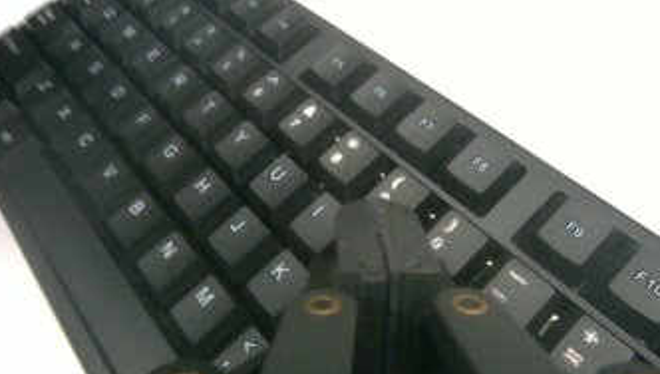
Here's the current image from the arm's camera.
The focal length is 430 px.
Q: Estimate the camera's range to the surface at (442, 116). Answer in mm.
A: 125
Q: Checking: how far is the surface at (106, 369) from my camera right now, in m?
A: 0.112
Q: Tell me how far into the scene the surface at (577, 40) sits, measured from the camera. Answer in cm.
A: 16.0
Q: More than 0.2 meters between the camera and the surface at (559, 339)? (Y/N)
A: N.
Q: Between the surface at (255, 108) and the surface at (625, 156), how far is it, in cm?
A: 11.8
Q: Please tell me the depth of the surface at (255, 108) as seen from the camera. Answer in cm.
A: 14.0
